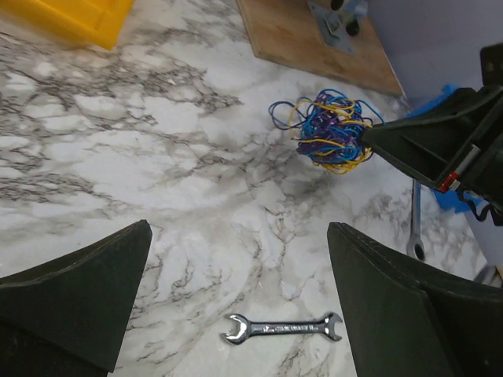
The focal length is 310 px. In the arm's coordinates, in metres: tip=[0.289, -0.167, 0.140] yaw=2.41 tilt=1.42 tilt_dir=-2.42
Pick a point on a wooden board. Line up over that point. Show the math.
Wooden board: at (284, 33)
Spot straight below the gripper: (152, 279)
Error right in the picture ~ 0.133 m
Error up in the picture ~ 0.384 m
Picture right, in the arm's axes = (cos(yaw), sin(yaw)) = (cos(2.41), sin(2.41)) = (-0.744, 0.668)
Picture up, in the arm's axes = (-sin(yaw), cos(yaw)) = (-0.668, -0.744)
Move = error right * picture right + error up * picture up = 0.133 * (-0.744, 0.668) + 0.384 * (-0.668, -0.744) = (-0.355, -0.197) m
Target = tip + move = (0.289, -0.167) + (-0.355, -0.197) = (-0.066, -0.364) m
Length of the move = sqrt((-0.355)**2 + (-0.197)**2) = 0.406 m
Lined up already (within 0.02 m)? 0.406 >= 0.02, so no
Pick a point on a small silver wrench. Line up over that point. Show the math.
Small silver wrench: at (247, 329)
Spot straight below the gripper: (152, 279)
Error right in the picture ~ 0.088 m
Error up in the picture ~ -0.032 m
Picture right, in the arm's axes = (cos(yaw), sin(yaw)) = (cos(2.41), sin(2.41)) = (-0.744, 0.668)
Picture up, in the arm's axes = (-sin(yaw), cos(yaw)) = (-0.668, -0.744)
Move = error right * picture right + error up * picture up = 0.088 * (-0.744, 0.668) + (-0.032) * (-0.668, -0.744) = (-0.044, 0.083) m
Target = tip + move = (0.289, -0.167) + (-0.044, 0.083) = (0.245, -0.084) m
Length of the move = sqrt((-0.044)**2 + 0.083**2) = 0.094 m
Lined up already (within 0.02 m)? 0.094 >= 0.02, so no
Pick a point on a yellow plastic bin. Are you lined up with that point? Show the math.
Yellow plastic bin: at (95, 21)
Spot straight below the gripper: (152, 279)
Error right in the picture ~ -0.093 m
Error up in the picture ~ 0.183 m
Picture right, in the arm's axes = (cos(yaw), sin(yaw)) = (cos(2.41), sin(2.41)) = (-0.744, 0.668)
Picture up, in the arm's axes = (-sin(yaw), cos(yaw)) = (-0.668, -0.744)
Move = error right * picture right + error up * picture up = -0.093 * (-0.744, 0.668) + 0.183 * (-0.668, -0.744) = (-0.053, -0.198) m
Target = tip + move = (0.289, -0.167) + (-0.053, -0.198) = (0.236, -0.365) m
Length of the move = sqrt((-0.053)**2 + (-0.198)**2) = 0.205 m
Lined up (within 0.02 m)? 0.205 >= 0.02, so no
